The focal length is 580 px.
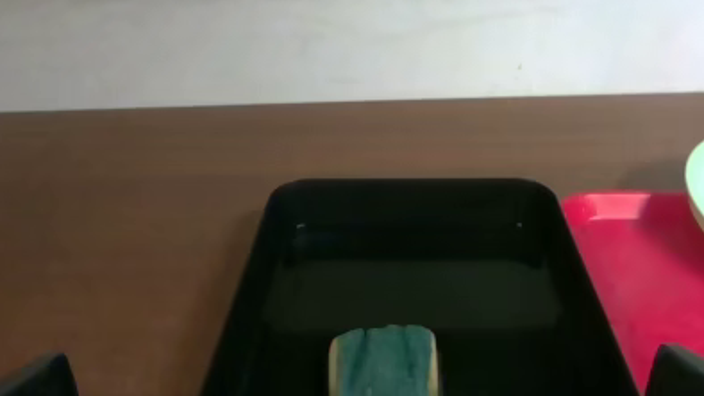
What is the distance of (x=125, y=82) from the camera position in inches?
24.84

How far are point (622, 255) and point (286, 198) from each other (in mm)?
226

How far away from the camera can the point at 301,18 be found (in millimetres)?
585

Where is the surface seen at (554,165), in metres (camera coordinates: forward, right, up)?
(0.491, 0.174, 0.028)

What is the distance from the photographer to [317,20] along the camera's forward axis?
585mm

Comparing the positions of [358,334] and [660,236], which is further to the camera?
[660,236]

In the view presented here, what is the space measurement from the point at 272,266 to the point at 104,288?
11.3 centimetres

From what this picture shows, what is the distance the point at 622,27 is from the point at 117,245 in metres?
0.514

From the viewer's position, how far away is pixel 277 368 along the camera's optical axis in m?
0.311

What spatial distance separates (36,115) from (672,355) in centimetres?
68.8

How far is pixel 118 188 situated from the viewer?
49.6cm

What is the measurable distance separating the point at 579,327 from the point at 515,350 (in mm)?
36

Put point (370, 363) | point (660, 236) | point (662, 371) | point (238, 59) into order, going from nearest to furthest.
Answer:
point (662, 371)
point (370, 363)
point (660, 236)
point (238, 59)

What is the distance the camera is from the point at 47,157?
549 millimetres

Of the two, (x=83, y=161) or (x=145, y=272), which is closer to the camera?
(x=145, y=272)

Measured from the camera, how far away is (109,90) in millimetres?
637

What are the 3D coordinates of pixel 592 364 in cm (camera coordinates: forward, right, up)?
(28.5, 11.9, -8.2)

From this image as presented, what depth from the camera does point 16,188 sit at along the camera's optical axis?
1.657 feet

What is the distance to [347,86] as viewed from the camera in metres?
0.622

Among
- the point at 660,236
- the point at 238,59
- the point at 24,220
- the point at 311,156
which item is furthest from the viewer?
the point at 238,59

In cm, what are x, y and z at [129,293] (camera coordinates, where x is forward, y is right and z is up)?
(37.8, -14.3, -6.1)

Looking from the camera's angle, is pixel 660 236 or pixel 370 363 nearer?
pixel 370 363

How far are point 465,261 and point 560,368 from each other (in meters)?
0.097
